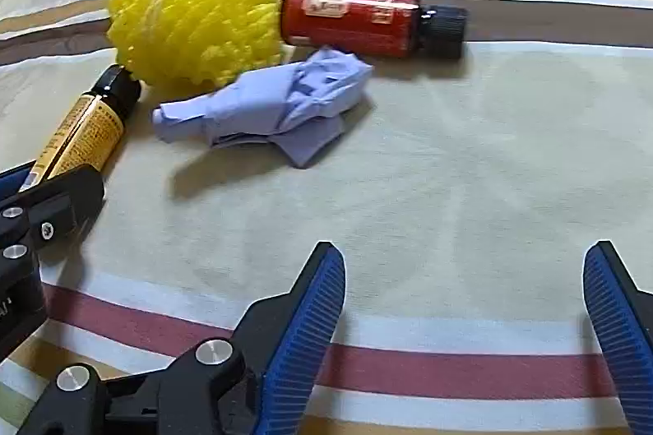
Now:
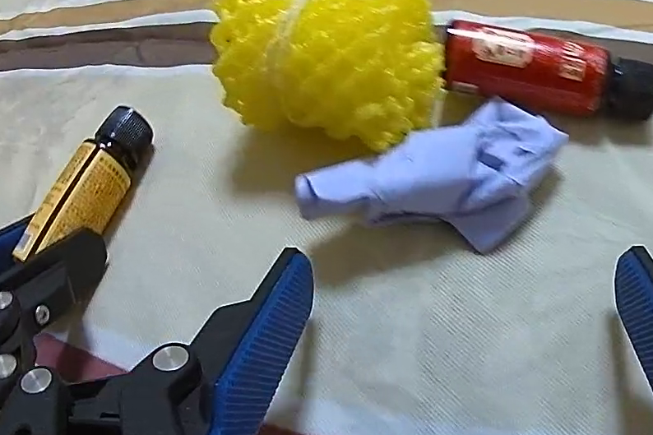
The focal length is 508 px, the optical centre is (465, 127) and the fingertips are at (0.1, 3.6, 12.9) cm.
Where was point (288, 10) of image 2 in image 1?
out of view
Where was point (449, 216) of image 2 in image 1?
[272, 135]
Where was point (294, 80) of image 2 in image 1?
[162, 36]
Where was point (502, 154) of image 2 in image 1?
[313, 82]
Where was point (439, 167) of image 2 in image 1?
[260, 94]
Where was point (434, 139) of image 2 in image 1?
[260, 74]
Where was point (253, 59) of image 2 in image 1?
[135, 23]
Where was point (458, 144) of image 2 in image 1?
[278, 77]
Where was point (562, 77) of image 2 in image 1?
[375, 23]
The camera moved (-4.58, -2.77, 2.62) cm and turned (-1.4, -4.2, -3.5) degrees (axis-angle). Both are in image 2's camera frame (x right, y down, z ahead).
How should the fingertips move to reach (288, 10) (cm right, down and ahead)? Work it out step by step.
Same point in image 1: out of view, so can't triangulate
Depth by eye ≈ 13.5 cm
Right of the camera ≈ -5.0 cm
Down from the camera ≈ -3.3 cm
From the fingertips = (right, down, depth) - fingertips = (-5.0, -3.3, 13.5) - (0.1, 3.6, 12.9) = (-5.1, -6.9, 0.6) cm
Is that point where the fingertips would close? no
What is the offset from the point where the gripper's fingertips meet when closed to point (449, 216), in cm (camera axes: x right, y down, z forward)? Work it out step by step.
Same point in image 1: (272, 135)
Lens distortion: too large to triangulate
Depth by eye ≈ 13.4 cm
Right of the camera = (x - centre x) * depth / focal length = (449 - 465) * 13.4 / 508 = -0.4 cm
Down from the camera = (y - centre y) * depth / focal length = (216 - 127) * 13.4 / 508 = 2.3 cm
From the fingertips = (right, down, depth) - fingertips = (-0.4, 2.3, 13.4) - (0.1, 3.6, 12.9) = (-0.5, -1.3, 0.5) cm
Is that point where the fingertips would close? maybe
